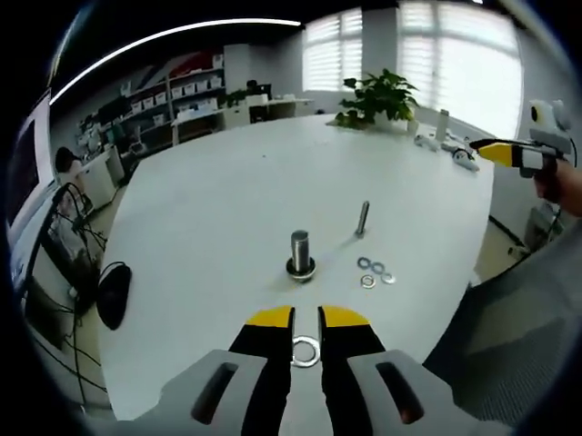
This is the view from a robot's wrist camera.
### From the camera, how far is the upright threaded stud at (301, 252), in cm?
20.0

### What's the camera depth reading for the broad white table at (200, 209), in cm?
35.2

### Does the camera see the flat silver steel washer at (306, 351) from a shorter distance than the point at (185, 104)?
yes

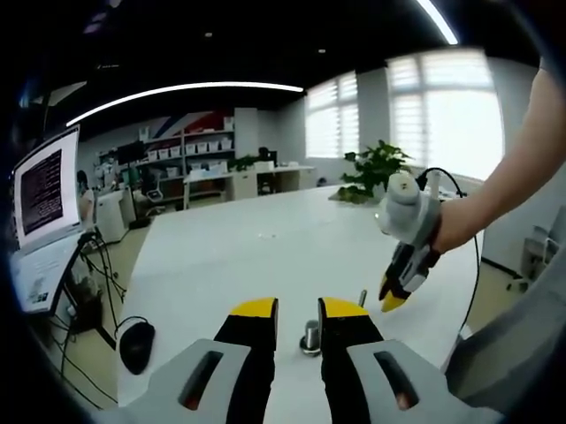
### From the camera, how far is the threaded stud at (310, 334), in cm?
21.1

### What's the camera depth reading for the short bolt at (361, 297), in cm?
28.1

### Does the camera see the point at (370, 103) from a shorter distance than the point at (371, 202)?
no

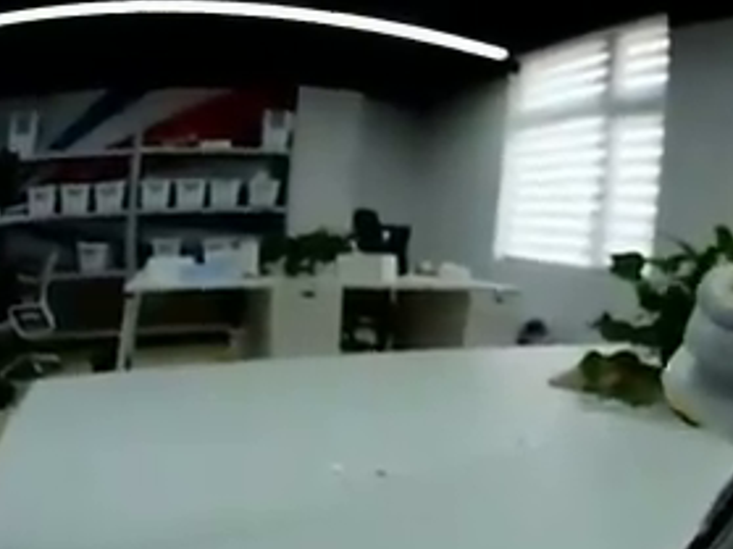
### From the camera, how far is the point at (492, 145), in cm?
502.4

### What's the camera depth reading for the potted plant at (679, 303), in cm?
91.3

### Does the camera see the point at (679, 392) from a shorter distance than the point at (571, 130)?
yes

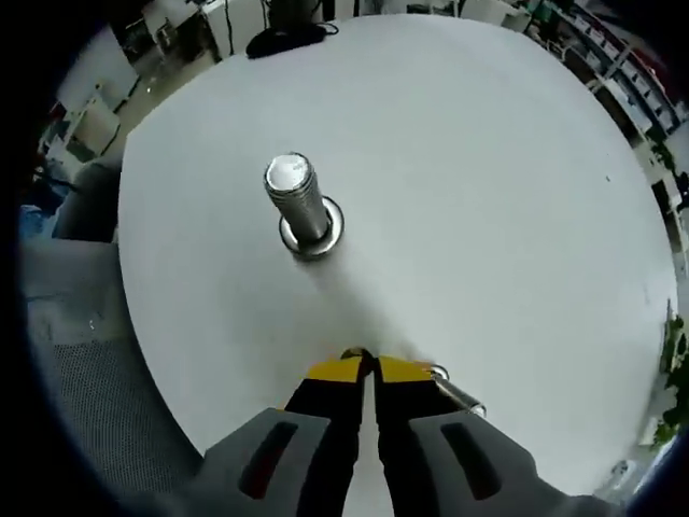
### From the camera, how far is the washer at (335, 228), in cm?
12.2

### What's the camera depth reading for the stud at (298, 199), in cm?
7.7

### Does the camera see the point at (257, 325) from a shorter distance than the point at (530, 257)?
yes

